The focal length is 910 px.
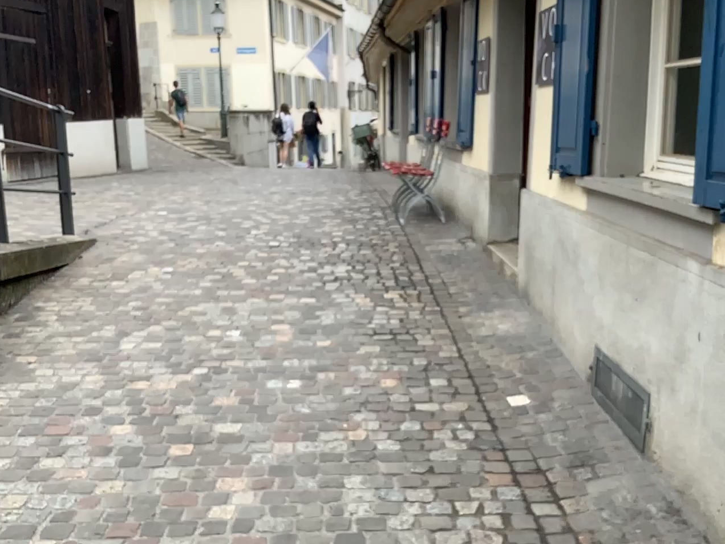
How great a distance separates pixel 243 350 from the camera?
464 cm

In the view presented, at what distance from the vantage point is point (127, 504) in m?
3.03

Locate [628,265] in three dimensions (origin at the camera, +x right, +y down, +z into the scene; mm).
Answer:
(991, -26, 3376)

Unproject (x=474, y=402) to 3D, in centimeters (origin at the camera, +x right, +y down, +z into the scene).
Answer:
(49, 57, 394)

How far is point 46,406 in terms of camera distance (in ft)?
12.8

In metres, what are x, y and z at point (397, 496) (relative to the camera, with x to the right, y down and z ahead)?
(0.12, 0.77, 3.08)

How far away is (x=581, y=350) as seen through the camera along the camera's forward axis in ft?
13.5

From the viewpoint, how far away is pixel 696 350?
2.72 meters

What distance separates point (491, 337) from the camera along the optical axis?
485 centimetres

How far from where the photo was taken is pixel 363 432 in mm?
3623

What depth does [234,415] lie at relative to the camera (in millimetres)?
3801

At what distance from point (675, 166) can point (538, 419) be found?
1237mm

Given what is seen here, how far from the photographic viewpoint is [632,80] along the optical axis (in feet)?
12.8
